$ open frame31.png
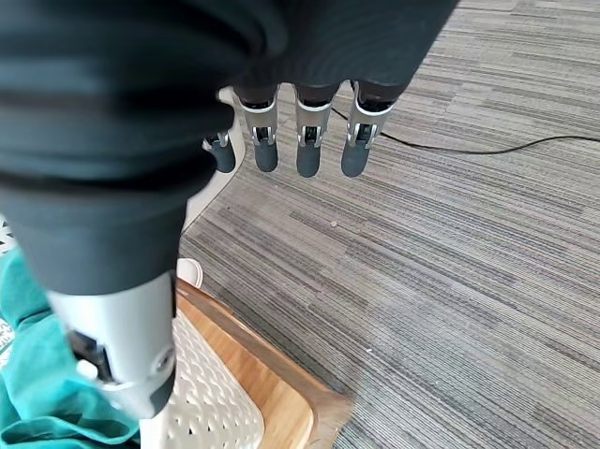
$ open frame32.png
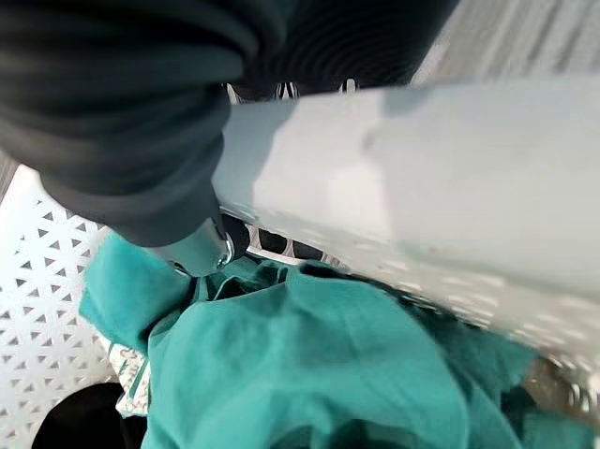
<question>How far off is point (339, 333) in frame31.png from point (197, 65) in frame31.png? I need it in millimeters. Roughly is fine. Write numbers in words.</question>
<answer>Six hundred twenty-four millimetres</answer>
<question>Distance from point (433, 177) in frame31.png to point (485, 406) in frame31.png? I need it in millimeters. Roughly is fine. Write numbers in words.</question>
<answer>Five hundred one millimetres</answer>
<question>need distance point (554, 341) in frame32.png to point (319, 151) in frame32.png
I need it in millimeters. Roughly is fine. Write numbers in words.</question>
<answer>Seventy-five millimetres</answer>
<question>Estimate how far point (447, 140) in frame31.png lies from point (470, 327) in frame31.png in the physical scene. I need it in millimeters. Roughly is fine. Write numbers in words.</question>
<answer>Four hundred eighty-five millimetres</answer>
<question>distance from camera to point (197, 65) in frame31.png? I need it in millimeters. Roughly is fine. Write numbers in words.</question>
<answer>Fifty-two millimetres</answer>
